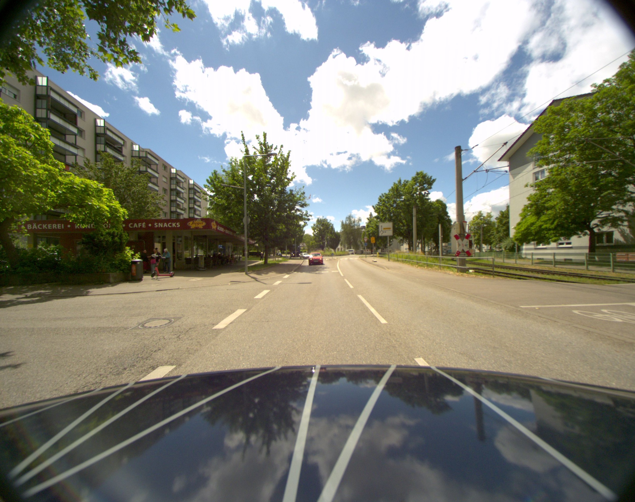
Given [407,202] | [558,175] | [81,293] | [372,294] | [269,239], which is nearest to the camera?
[372,294]

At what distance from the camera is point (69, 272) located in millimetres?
10301

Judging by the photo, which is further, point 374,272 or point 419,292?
point 374,272

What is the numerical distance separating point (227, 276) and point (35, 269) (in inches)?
332

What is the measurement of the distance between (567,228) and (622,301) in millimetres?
16766

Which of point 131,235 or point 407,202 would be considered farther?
point 407,202

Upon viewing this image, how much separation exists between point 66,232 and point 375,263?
2375 centimetres

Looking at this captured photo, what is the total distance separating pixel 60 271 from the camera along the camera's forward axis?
36.6 feet

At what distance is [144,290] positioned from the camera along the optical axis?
10.0 meters

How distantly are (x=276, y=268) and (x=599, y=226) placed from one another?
90.0ft

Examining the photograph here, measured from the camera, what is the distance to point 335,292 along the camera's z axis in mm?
8791

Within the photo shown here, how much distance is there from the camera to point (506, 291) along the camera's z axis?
792cm

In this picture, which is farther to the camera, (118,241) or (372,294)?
(118,241)

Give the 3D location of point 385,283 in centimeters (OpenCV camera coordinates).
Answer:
(321, 146, 1071)

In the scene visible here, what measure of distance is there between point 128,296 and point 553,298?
577 inches

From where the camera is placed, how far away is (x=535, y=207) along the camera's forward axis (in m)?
20.2

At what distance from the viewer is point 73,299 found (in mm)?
8266

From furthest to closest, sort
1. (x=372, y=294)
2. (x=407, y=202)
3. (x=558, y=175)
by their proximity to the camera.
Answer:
(x=407, y=202) > (x=558, y=175) > (x=372, y=294)

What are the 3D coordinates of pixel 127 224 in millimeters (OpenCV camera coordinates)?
(-12474, -1862, 14508)

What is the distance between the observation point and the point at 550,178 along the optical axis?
52.7 feet

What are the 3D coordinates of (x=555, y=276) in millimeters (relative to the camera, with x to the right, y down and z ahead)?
(13123, 1285, 12368)

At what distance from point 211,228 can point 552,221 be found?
2712 centimetres

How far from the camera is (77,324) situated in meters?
5.47
